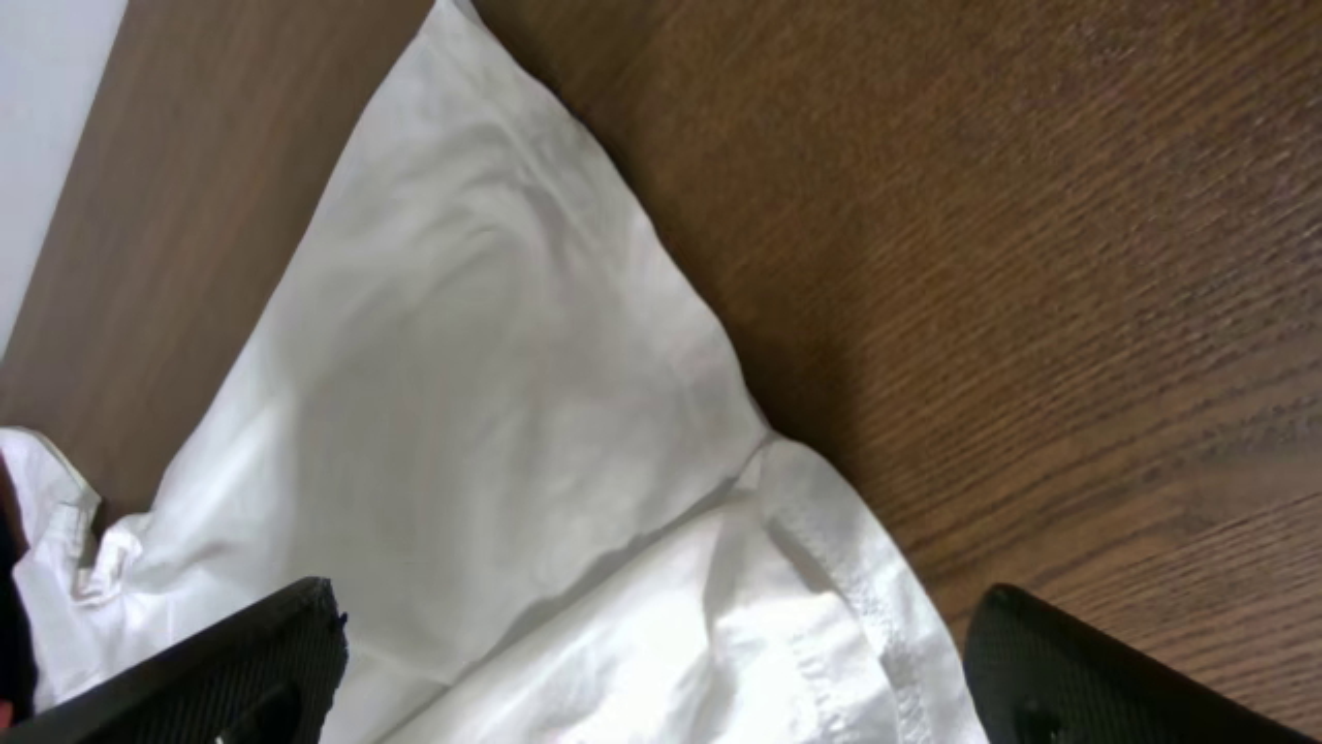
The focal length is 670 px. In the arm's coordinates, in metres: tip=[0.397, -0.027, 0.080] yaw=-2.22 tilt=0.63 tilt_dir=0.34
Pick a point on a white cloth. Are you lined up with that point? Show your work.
White cloth: pixel (484, 447)
Spot straight below the gripper: (831, 483)
Offset right in the picture ~ -0.118 m
Offset up in the picture ~ -0.005 m (measured parallel to the ground, though from here the point appears above the landing spot)
Picture right, in the arm's axes = (cos(yaw), sin(yaw)) = (cos(-2.22), sin(-2.22)) = (-0.605, -0.797)
Picture up, in the arm's axes = (-sin(yaw), cos(yaw)) = (0.797, -0.605)
Move = offset right * picture right + offset up * picture up = -0.118 * (-0.605, -0.797) + (-0.005) * (0.797, -0.605) = (0.067, 0.097) m
Target = tip + move = (0.397, -0.027) + (0.067, 0.097) = (0.464, 0.070) m
Distance to move = sqrt(0.067**2 + 0.097**2) = 0.118 m
Lined up (within 0.02 m)? 0.118 >= 0.02, so no
